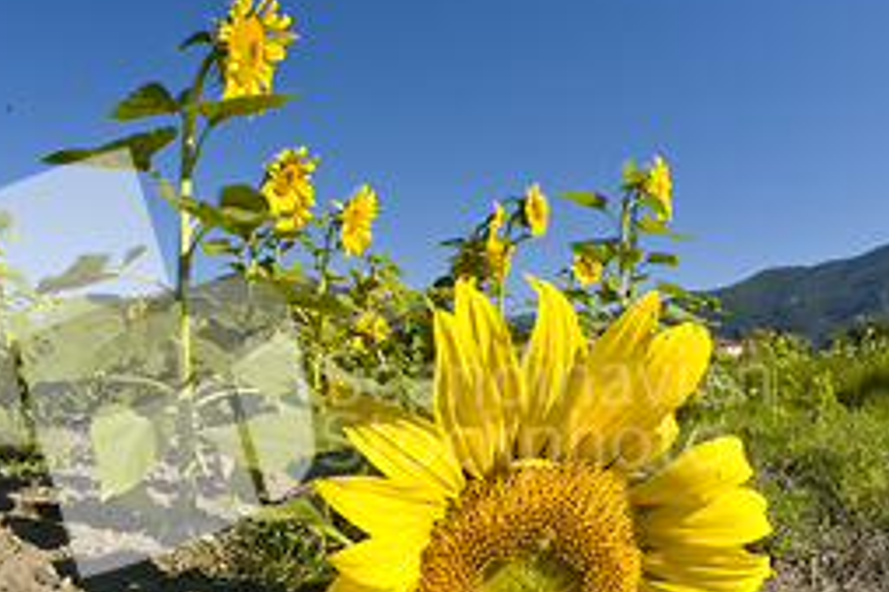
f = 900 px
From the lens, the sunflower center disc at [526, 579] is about 32 cm away.
